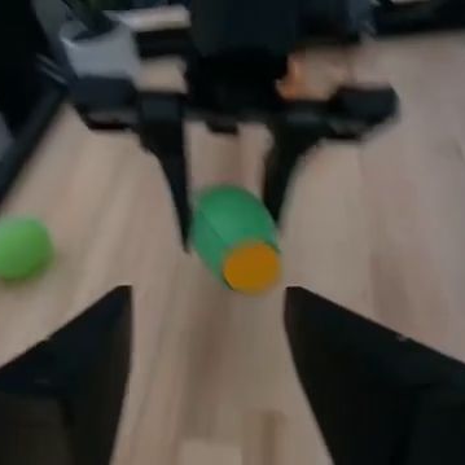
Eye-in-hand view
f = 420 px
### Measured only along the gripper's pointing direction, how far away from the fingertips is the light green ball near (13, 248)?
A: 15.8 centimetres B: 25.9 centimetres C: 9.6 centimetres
B

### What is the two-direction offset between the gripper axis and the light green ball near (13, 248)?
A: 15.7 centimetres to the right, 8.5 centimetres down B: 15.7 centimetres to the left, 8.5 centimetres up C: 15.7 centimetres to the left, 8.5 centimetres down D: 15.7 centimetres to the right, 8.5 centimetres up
C

